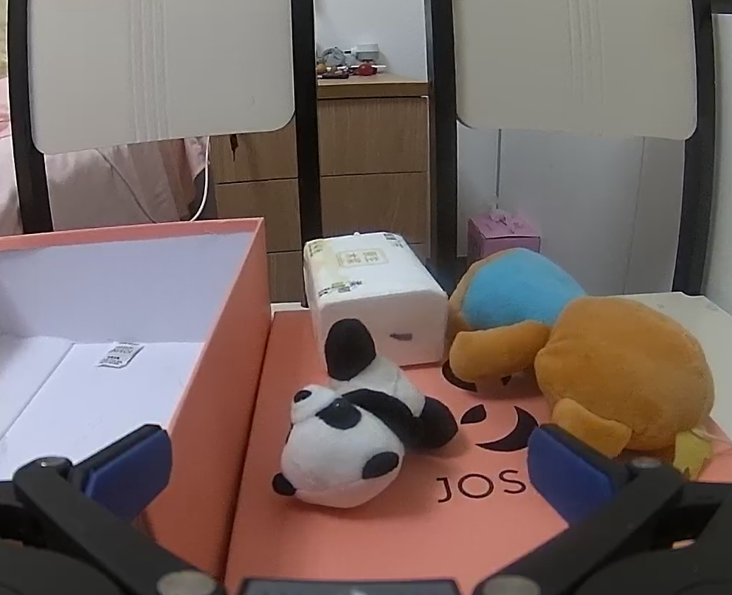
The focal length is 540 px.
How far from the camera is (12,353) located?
45.5 cm

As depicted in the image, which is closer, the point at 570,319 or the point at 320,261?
the point at 570,319

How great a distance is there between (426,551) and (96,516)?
0.661 feet

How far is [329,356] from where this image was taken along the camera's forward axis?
0.988 ft

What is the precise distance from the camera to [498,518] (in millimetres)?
254

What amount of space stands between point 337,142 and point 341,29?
50.1 centimetres

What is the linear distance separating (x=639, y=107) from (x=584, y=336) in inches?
14.44

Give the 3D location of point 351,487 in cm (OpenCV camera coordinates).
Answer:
(-0.6, 8.7, 24.1)

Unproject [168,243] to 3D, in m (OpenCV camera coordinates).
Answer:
(-0.171, -0.047, 0.455)

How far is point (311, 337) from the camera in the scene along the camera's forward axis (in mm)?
435

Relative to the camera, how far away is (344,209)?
1033 mm

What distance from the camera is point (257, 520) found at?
10.05 inches

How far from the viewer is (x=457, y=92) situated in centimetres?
50.3

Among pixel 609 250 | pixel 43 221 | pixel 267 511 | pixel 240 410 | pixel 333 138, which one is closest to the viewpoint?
pixel 267 511

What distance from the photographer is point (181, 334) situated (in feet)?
1.599

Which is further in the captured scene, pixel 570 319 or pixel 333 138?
pixel 333 138

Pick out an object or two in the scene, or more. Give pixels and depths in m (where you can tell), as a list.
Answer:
- lid (363, 529): 0.251 m
- plush dog (620, 367): 0.261 m
- tissue pack (378, 300): 0.358 m
- box (253, 339)
- panda (347, 448): 0.239 m

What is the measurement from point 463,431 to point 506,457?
3.4cm
